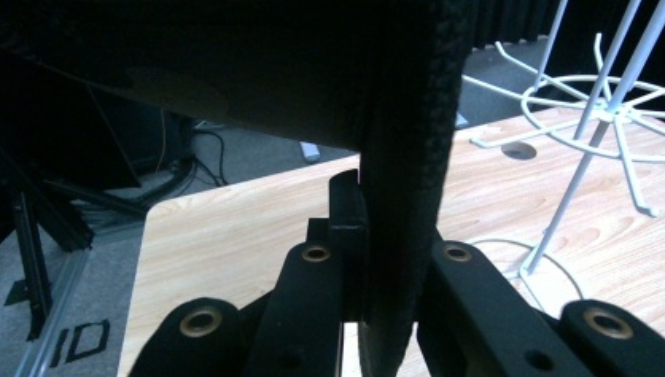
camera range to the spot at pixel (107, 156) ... 1.187m.
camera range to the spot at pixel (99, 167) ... 1.203m.
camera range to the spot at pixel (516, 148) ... 0.522m.
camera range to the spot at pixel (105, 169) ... 1.214m.
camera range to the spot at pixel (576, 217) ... 0.410m.
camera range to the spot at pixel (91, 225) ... 1.288m.
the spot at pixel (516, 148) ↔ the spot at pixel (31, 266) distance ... 1.333m.
